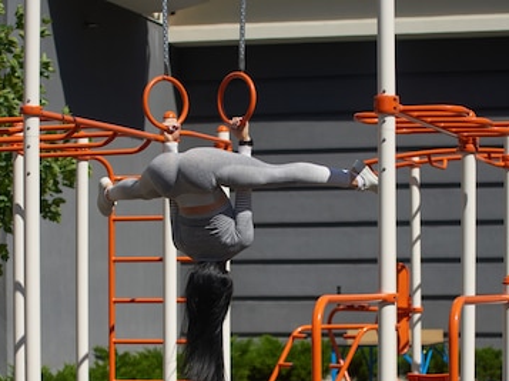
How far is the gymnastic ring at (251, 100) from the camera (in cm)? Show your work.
Endpoints: (244, 71), (244, 122)
Physical size ≈ 24.8 cm
Size in pixels = 122 - 71 = 51 px
Focal length ≈ 1380 px
Depth = focal length × physical size / size in pixels = 1380 × 24.8 / 51 = 671.1 cm
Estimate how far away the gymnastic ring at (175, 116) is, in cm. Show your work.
Endpoints: (161, 74), (161, 130)
Physical size ≈ 30.1 cm
Size in pixels = 130 - 74 = 56 px
Depth = focal length × physical size / size in pixels = 1380 × 30.1 / 56 = 741.8 cm
